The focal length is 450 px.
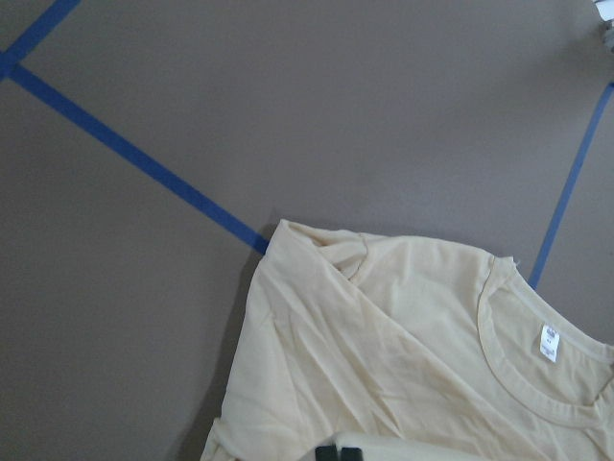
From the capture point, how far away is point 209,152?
0.958 feet

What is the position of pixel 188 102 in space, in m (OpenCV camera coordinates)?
(-0.078, -0.085, 0.291)

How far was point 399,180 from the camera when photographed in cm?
34.3

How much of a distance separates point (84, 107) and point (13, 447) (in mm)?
192

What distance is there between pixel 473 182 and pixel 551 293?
0.392ft

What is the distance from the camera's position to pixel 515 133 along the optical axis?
39.5cm

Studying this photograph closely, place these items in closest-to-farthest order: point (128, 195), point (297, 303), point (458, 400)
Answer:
point (128, 195) < point (297, 303) < point (458, 400)

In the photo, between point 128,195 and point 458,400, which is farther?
point 458,400

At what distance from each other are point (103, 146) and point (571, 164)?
0.398 m

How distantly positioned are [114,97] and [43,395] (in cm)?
17.6

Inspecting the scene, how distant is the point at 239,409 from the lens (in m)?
0.275

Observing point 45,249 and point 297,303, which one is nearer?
point 45,249

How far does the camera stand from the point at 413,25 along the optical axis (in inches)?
14.49

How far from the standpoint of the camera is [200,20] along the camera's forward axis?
0.302 meters

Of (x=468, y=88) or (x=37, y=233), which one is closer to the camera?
(x=37, y=233)

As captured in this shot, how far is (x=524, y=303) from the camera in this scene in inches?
14.46

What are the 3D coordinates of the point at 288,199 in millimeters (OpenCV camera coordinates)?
(-13, -23, 308)

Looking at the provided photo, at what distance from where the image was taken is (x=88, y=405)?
247mm

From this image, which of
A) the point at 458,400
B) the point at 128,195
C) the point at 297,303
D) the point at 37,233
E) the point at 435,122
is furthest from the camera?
the point at 435,122

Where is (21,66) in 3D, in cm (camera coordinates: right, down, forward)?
(-16.6, -9.7, 25.8)

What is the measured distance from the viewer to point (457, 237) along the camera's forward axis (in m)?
0.357

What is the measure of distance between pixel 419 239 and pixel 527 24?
0.821 feet

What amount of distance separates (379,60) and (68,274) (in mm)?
268
